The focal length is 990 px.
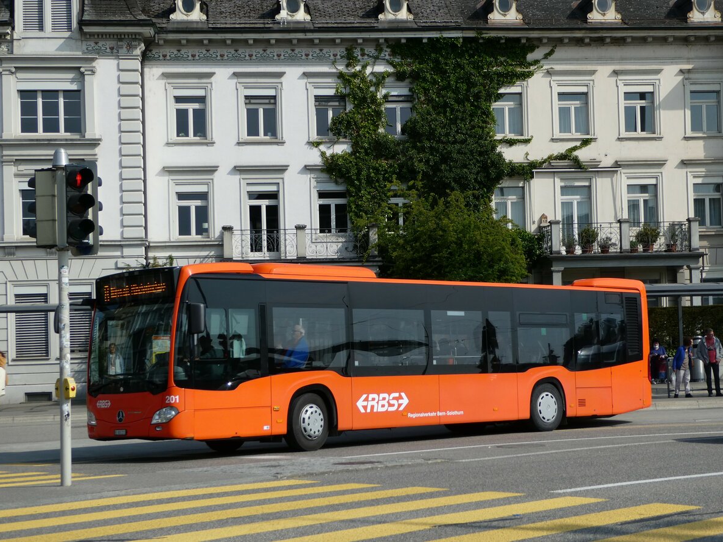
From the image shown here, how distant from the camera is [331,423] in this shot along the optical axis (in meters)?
15.9

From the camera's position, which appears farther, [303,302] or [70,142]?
[70,142]

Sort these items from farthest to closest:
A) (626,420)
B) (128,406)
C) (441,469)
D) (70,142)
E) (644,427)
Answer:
(70,142), (626,420), (644,427), (128,406), (441,469)

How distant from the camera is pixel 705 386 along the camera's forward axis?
101 feet

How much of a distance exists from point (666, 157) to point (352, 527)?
33.0 metres

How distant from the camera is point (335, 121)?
36344 millimetres

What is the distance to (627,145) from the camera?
1497 inches

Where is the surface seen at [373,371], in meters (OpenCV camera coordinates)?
(0.21, 1.68, 16.47)

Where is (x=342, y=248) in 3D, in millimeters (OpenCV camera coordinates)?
(-677, -821, 36156)

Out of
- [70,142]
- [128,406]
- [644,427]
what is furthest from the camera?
[70,142]

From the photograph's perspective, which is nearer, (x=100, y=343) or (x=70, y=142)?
(x=100, y=343)

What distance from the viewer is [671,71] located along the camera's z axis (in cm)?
3794

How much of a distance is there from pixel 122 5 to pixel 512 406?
23.1m

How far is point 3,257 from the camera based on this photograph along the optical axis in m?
33.9

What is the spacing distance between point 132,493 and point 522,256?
78.7ft

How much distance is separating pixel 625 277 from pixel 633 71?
7.90 meters

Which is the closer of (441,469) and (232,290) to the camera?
(441,469)

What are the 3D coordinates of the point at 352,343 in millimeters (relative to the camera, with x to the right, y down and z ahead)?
(-155, 1187, 16250)

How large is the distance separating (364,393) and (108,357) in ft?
13.6

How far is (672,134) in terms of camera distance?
1499 inches

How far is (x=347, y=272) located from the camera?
16547mm

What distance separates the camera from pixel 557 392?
19375mm

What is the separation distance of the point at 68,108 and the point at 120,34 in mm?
3133
